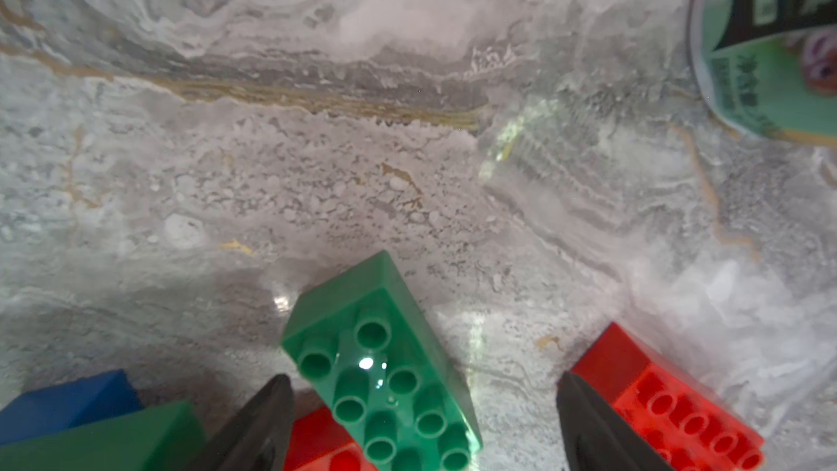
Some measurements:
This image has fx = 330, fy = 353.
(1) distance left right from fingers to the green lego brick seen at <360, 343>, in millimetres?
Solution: Probably 16 millimetres left.
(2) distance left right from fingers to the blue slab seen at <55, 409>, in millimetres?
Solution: Probably 105 millimetres left.
